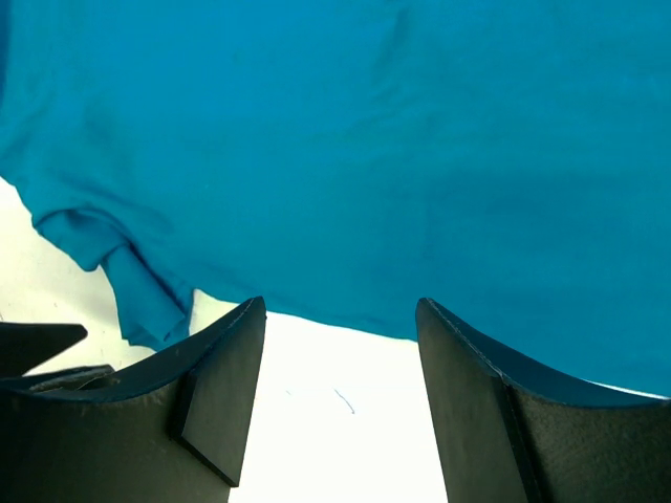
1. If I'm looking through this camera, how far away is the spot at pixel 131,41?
28.9 centimeters.
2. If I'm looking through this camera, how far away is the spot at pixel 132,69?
29.4 centimeters.
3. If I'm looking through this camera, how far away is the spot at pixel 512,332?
23.4 centimeters.
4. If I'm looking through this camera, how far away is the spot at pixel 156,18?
27.7 centimeters.
